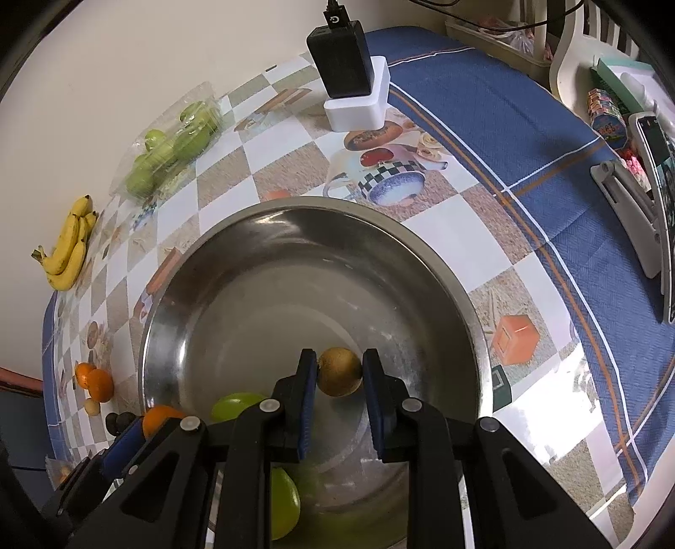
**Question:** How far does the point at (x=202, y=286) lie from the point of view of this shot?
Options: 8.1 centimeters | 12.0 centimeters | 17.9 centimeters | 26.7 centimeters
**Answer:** 17.9 centimeters

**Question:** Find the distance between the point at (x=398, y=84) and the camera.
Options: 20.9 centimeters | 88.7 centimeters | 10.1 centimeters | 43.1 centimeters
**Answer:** 20.9 centimeters

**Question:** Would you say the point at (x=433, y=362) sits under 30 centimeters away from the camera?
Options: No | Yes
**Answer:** Yes

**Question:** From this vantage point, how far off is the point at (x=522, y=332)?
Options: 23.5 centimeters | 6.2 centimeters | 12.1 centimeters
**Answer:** 12.1 centimeters

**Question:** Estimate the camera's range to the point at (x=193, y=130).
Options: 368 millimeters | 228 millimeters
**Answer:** 228 millimeters

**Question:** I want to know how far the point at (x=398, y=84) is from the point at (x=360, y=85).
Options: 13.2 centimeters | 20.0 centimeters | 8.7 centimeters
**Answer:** 8.7 centimeters

